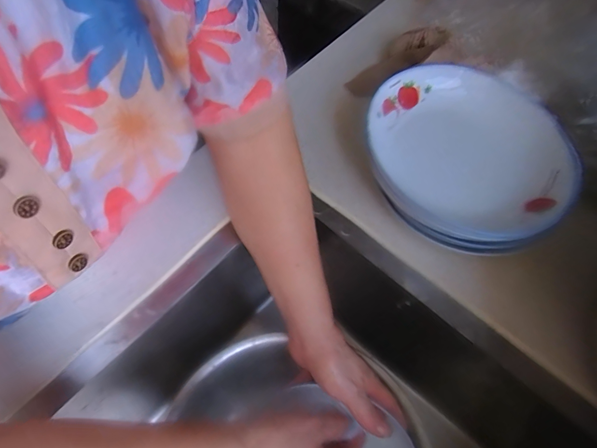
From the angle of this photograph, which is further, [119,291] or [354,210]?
[354,210]

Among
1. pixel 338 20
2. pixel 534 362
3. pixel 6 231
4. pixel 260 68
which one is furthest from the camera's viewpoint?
pixel 338 20

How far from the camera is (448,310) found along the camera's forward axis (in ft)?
1.06

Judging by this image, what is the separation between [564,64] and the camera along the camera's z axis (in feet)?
1.24

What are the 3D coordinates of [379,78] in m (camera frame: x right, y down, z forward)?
(0.088, -0.158, 0.422)

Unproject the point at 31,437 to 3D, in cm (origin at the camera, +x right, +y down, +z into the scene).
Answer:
(-16.4, 13.1, 21.5)

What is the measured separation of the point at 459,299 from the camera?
32.9cm

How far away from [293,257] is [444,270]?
138 mm

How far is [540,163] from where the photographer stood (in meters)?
0.33

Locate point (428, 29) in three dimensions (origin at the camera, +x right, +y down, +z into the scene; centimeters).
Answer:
(14.6, -21.9, 43.9)

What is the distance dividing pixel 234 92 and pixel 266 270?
0.15 meters

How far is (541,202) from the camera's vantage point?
31.5 cm

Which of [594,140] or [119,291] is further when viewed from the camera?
[594,140]

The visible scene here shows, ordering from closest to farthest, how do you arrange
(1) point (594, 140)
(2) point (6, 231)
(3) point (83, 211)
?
(2) point (6, 231) < (3) point (83, 211) < (1) point (594, 140)

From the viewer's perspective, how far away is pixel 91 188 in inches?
8.35

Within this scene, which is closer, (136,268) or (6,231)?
(6,231)

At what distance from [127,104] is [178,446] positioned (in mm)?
228

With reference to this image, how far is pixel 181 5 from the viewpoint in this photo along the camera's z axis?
18.6 centimetres

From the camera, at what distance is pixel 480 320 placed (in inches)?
12.57

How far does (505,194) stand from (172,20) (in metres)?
0.29

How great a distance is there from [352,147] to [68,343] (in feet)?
1.05

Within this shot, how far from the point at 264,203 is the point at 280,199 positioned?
0.01 meters

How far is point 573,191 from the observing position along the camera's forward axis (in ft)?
1.05
